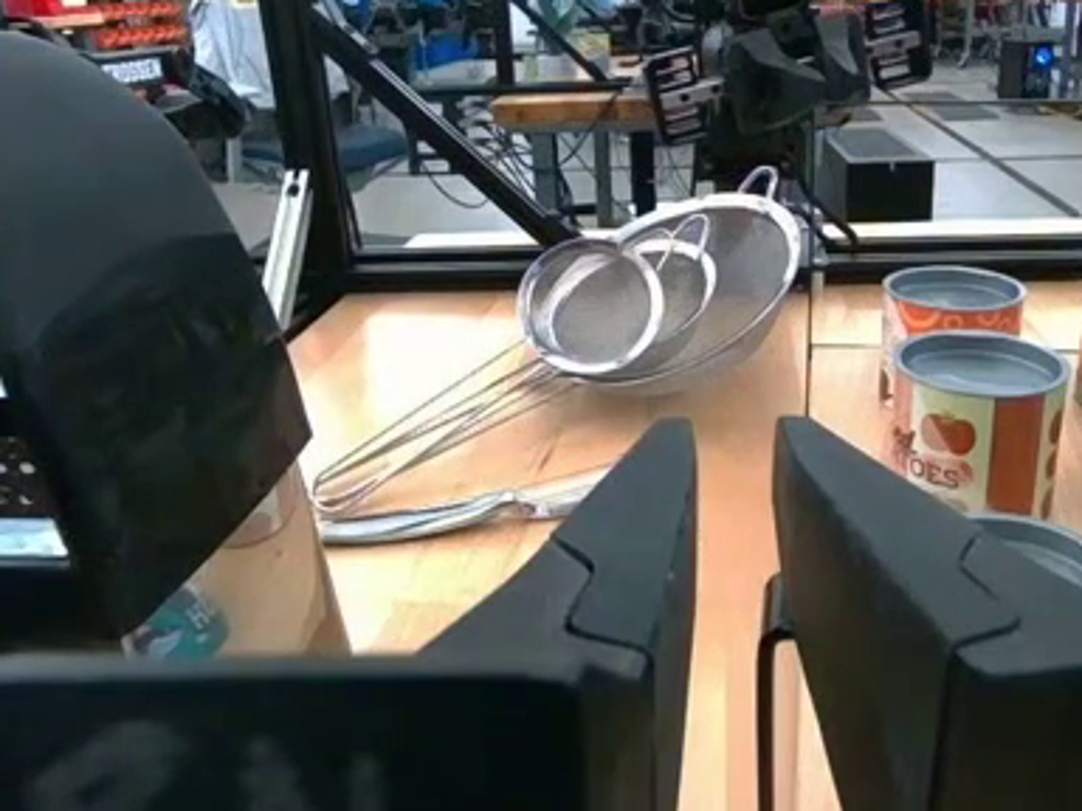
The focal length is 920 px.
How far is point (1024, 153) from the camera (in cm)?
483.3
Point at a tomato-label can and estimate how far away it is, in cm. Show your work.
Pixel: (979, 381)
Edges: (895, 415), (1061, 428)
Size in the image = √((1061 − 895)² + (428 − 415)²) = 167 px
Real size ≈ 5.8 cm
Distance = focal length × real size / size in the image = 920 × 5.8 / 167 = 32.0 cm
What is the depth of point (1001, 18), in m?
4.948
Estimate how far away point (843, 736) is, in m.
0.082
